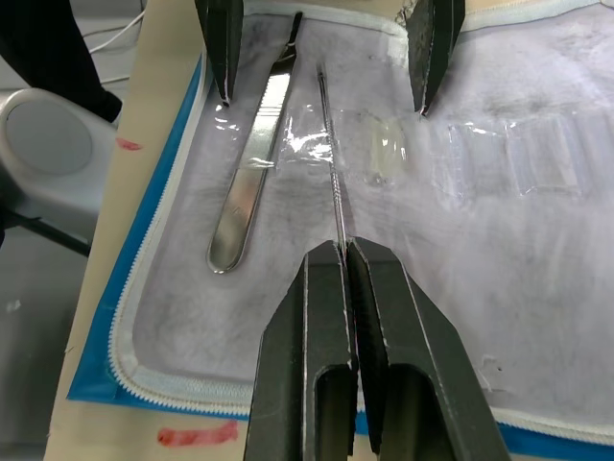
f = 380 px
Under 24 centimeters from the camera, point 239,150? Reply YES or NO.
YES

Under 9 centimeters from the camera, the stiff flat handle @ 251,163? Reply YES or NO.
NO

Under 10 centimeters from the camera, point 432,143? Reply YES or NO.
NO

